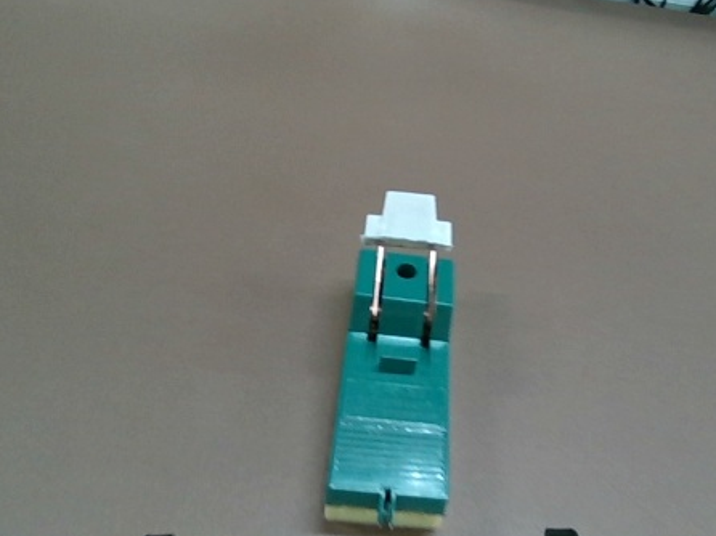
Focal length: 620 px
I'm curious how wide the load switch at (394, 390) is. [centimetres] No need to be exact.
4 cm.

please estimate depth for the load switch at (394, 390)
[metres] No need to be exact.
0.24 m.

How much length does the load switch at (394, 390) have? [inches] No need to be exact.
6 in.

